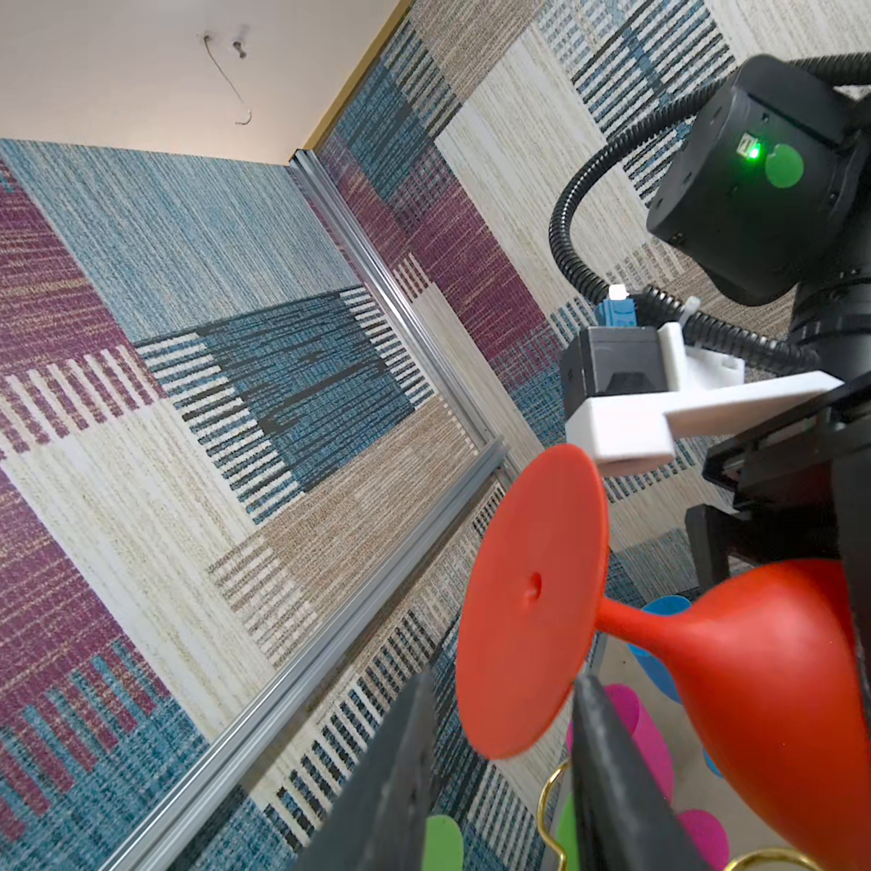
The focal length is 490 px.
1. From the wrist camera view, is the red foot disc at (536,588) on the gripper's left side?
No
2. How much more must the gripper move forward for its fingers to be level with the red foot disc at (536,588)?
3.5 cm
